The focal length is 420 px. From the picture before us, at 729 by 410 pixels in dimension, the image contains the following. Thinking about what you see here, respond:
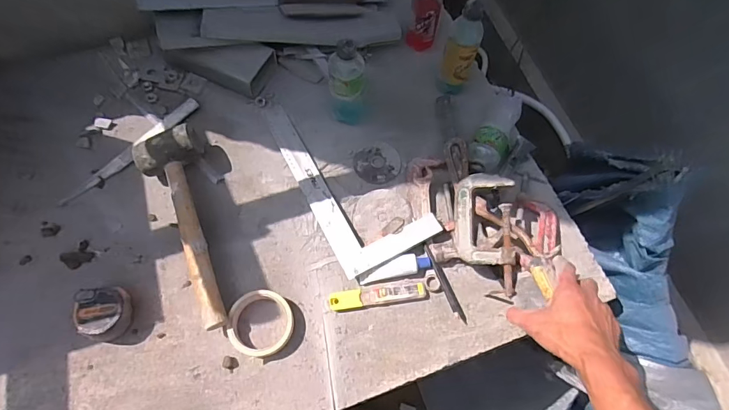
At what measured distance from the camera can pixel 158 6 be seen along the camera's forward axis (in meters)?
0.717

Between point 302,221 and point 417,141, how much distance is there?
256 mm

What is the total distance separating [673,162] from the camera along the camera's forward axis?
1.919 feet

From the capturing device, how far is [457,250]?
25.46 inches

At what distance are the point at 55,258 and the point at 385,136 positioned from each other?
0.579 metres

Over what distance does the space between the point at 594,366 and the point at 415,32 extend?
65.3cm

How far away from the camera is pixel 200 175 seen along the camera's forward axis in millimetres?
734

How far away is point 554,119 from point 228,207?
115.2 centimetres

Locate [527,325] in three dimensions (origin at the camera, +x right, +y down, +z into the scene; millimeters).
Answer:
(204, 151, 530)

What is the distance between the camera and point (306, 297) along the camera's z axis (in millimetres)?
660

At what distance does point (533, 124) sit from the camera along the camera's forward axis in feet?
4.897

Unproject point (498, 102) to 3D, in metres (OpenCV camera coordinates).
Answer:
(0.245, -0.187, 0.772)

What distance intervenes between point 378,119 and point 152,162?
0.394 m

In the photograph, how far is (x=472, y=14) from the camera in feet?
2.170

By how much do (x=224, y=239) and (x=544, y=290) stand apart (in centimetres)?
48.6

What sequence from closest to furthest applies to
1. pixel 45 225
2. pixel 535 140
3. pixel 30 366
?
pixel 30 366
pixel 45 225
pixel 535 140

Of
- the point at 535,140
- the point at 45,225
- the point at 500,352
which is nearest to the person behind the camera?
the point at 45,225

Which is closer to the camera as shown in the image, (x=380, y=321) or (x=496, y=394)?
(x=380, y=321)

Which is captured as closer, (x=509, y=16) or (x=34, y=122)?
(x=34, y=122)

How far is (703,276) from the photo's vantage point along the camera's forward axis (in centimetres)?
109.8

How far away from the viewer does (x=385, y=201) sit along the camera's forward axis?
2.361 feet

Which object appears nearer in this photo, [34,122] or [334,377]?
[334,377]

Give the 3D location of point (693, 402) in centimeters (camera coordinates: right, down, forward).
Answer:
(54.5, 32.7, 70.2)
